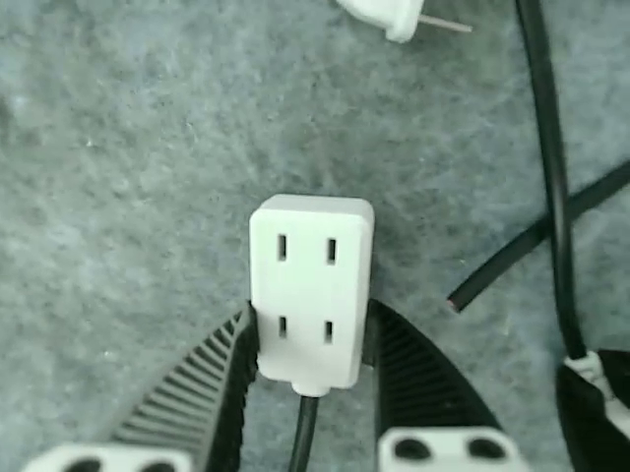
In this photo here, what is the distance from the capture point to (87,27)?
0.108 meters

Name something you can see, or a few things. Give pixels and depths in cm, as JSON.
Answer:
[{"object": "white socket block", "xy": [312, 285], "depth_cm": 10.9}, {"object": "loose white two-prong plug", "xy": [386, 15], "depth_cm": 10.3}]

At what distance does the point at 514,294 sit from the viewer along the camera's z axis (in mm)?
137

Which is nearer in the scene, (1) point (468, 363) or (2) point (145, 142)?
(2) point (145, 142)

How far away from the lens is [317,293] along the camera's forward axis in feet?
0.360

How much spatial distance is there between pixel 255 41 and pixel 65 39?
0.046 metres

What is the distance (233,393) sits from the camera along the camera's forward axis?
9.2 centimetres

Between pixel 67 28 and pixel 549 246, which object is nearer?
pixel 67 28

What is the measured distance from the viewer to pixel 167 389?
8.8 cm

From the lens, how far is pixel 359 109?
0.389ft

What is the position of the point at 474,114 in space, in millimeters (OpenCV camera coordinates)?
(44, -33, 121)

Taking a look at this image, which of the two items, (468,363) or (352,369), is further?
(468,363)

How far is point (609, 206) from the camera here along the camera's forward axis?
0.132 metres

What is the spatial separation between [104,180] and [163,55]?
3.6 cm

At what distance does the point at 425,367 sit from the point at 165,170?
0.082 metres

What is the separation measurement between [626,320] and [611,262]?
22 millimetres

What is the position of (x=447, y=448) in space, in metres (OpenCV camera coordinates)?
(0.022, 0.035, 0.074)

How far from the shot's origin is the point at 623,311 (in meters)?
0.142
